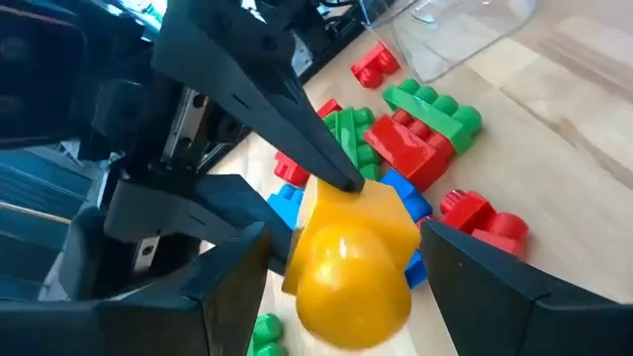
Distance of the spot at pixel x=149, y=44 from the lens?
12.8 cm
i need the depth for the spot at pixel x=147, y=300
5.9 cm
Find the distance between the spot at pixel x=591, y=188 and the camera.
23.1 cm
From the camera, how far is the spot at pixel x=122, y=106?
12.4 cm
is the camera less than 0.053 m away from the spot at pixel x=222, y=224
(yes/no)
no
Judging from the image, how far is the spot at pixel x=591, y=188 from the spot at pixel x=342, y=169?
23.1 cm
